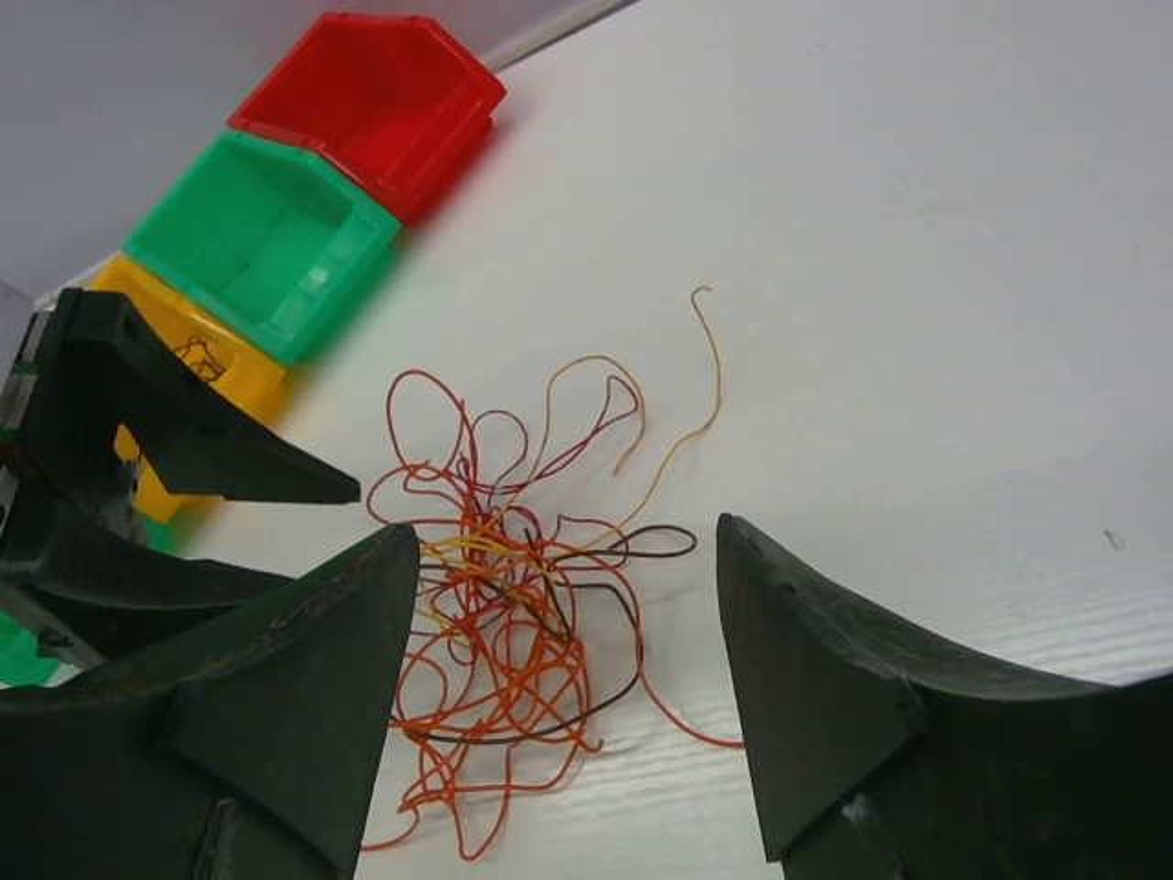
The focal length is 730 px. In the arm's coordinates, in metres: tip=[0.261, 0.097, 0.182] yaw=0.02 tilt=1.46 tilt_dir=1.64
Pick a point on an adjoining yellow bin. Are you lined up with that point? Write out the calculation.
Adjoining yellow bin: pixel (209, 334)
Going straight down, the gripper lands at: (772, 704)
Error right in the picture: about -0.292 m
Error up in the picture: about 0.235 m
Picture right, in the arm's axes = (cos(yaw), sin(yaw)) = (cos(0.02), sin(0.02)) = (1.000, 0.020)
Picture up, in the arm's axes = (-sin(yaw), cos(yaw)) = (-0.020, 1.000)
Move = error right * picture right + error up * picture up = -0.292 * (1.000, 0.020) + 0.235 * (-0.020, 1.000) = (-0.297, 0.229) m
New position = tip + move = (0.261, 0.097) + (-0.297, 0.229) = (-0.036, 0.326) m
Distance to move = sqrt((-0.297)^2 + 0.229^2) = 0.375 m
Lined up (within 0.02 m)? 0.375 >= 0.02, so no
